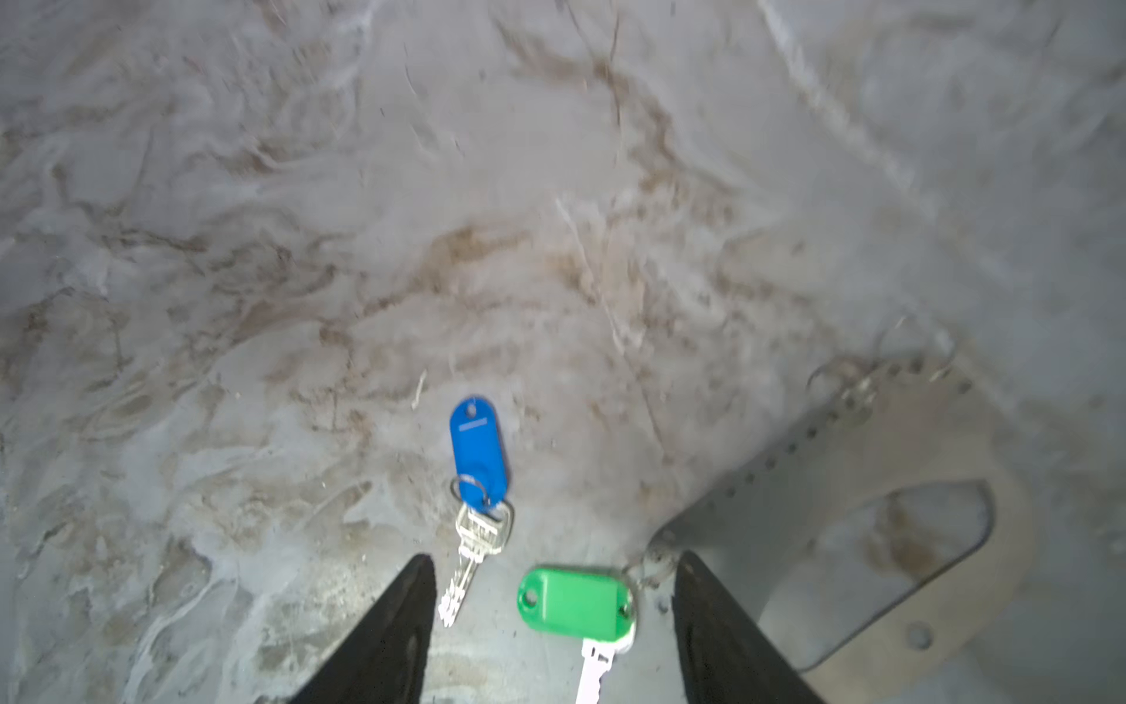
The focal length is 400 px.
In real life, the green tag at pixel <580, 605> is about 1.9 in long.
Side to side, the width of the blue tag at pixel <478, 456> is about 0.9 in.
